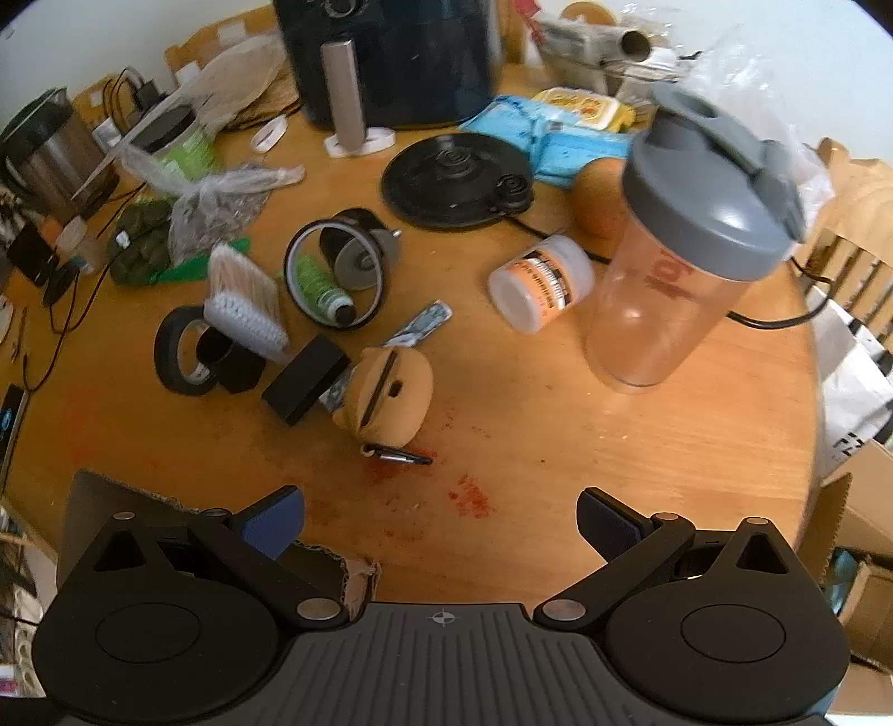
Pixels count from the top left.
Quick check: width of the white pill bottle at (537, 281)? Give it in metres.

About 0.052 m.

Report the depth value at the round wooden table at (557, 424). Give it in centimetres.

About 28.9 cm.

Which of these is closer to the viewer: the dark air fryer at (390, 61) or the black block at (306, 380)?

The black block.

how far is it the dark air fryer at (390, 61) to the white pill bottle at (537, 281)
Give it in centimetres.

About 33.4 cm.

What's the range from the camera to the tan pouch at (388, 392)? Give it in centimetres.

About 26.9 cm.

